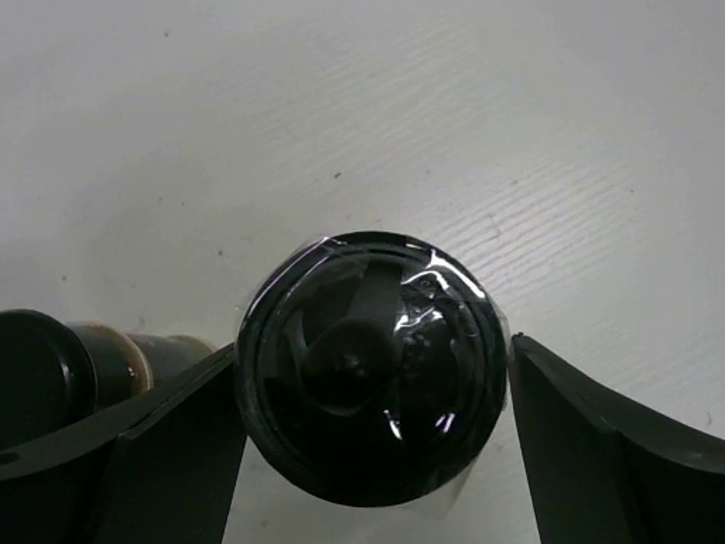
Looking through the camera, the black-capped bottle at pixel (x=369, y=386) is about 11 cm away.
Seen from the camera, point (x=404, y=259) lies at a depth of 13 cm.
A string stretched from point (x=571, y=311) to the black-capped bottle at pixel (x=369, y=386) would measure 14 cm.
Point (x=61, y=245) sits 25 cm from the camera.
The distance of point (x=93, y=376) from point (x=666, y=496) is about 13 cm.
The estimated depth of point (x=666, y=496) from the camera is 6 cm.
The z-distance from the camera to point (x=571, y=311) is 23 cm.
